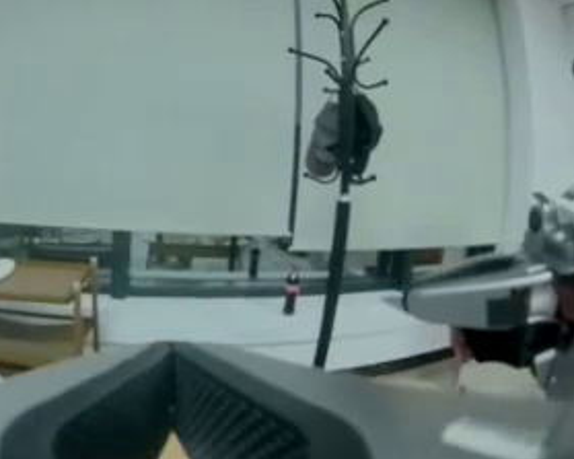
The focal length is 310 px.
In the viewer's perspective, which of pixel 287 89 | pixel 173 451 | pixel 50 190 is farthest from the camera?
pixel 287 89

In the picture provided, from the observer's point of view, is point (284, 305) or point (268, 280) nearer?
point (284, 305)

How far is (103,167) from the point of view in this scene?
1160mm

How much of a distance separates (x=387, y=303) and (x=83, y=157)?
1.801m

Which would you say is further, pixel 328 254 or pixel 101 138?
pixel 328 254

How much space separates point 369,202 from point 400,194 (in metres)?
0.219

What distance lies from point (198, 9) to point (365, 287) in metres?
1.786

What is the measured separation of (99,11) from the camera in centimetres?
100.1

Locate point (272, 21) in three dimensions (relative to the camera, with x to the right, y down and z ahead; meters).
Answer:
(-0.007, -0.999, 1.351)

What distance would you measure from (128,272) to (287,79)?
47.95 inches

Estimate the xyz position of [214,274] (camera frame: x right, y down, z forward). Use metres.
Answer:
(-0.379, 0.254, 1.689)

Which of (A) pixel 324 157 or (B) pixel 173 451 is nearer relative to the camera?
(B) pixel 173 451

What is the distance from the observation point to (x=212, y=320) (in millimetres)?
1402

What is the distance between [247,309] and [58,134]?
4.056 feet

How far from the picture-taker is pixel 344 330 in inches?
60.89

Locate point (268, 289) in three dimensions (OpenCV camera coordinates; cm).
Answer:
(-9.2, 32.4, 173.6)

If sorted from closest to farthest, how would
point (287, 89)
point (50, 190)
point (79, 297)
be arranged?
point (79, 297), point (50, 190), point (287, 89)

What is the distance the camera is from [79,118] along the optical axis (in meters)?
1.068

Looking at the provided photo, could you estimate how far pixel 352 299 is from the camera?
1879mm

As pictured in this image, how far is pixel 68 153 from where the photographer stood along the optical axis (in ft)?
3.543

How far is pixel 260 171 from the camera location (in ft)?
4.799

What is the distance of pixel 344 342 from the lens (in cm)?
158.4

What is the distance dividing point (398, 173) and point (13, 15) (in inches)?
84.96
